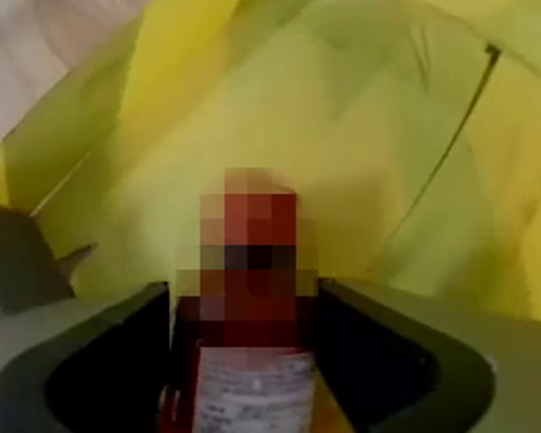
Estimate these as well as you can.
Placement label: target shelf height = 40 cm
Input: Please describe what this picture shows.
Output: A close-up view shows a red object with a pale printed label between two dark gripper fingers, its upper part pixelated, against a yellow-green surface.
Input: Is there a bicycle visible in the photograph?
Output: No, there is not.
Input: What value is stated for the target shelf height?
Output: The stated target shelf height is 40 cm.
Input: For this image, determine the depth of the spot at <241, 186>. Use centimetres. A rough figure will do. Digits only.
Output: 14
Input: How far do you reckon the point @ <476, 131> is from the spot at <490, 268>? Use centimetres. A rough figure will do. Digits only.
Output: 6
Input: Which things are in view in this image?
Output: Dark gripper fingers, a red labelled object, and a yellow-green surface.
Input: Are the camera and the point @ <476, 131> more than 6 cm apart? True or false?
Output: True
